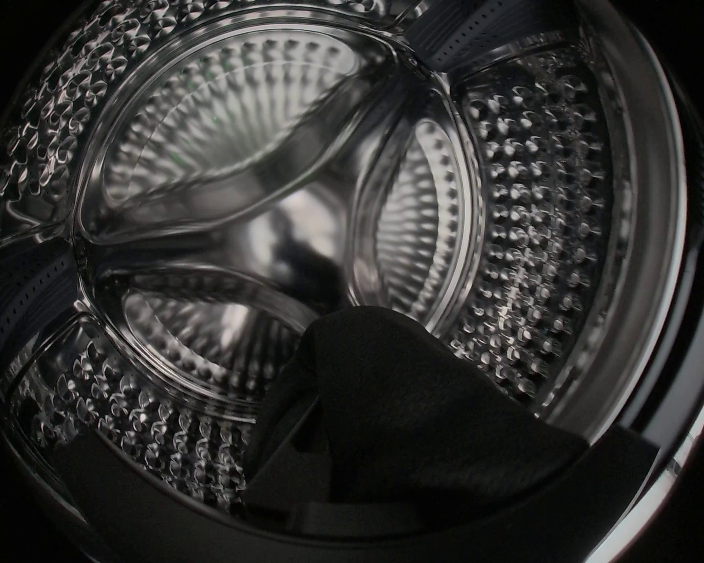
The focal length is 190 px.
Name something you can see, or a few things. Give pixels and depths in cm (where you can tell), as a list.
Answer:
- black garment (411, 395)
- steel drum (242, 170): 11.6 cm

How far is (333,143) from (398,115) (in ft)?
0.288

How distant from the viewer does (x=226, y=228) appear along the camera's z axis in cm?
12.6

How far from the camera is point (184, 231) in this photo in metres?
0.119

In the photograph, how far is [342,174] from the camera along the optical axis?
0.458 ft

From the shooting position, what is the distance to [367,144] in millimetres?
144

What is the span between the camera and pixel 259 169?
0.392ft

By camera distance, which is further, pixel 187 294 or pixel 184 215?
pixel 187 294

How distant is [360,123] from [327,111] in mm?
31

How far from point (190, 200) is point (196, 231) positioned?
0.082 ft

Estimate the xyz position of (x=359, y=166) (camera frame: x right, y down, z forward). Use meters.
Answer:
(0.006, -0.095, 0.143)

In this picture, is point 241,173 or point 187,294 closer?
point 241,173

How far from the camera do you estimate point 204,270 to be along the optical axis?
5.29 inches

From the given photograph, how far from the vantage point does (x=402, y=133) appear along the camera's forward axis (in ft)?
0.537

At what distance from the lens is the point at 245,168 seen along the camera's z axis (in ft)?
0.381

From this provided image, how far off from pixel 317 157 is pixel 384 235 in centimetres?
9.3

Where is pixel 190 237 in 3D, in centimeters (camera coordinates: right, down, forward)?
(-12.9, -3.5, 12.2)
